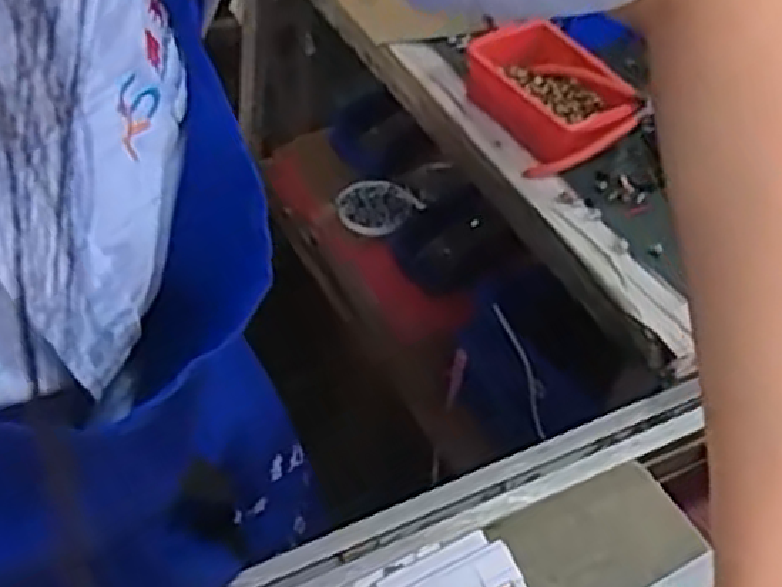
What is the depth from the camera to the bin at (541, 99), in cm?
93.1
